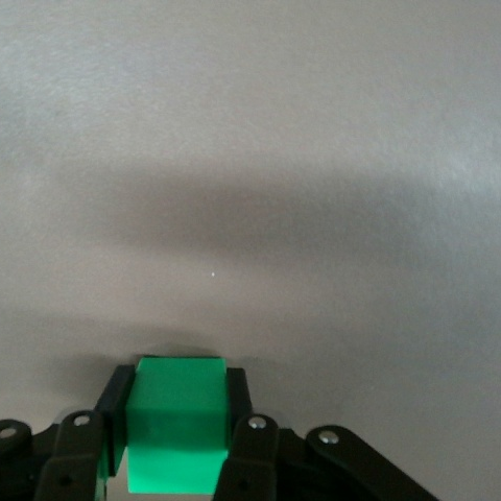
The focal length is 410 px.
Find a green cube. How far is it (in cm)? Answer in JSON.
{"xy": [176, 404], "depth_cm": 12.7}
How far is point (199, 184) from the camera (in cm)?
14.6
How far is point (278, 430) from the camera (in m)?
0.115
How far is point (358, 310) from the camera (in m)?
0.155
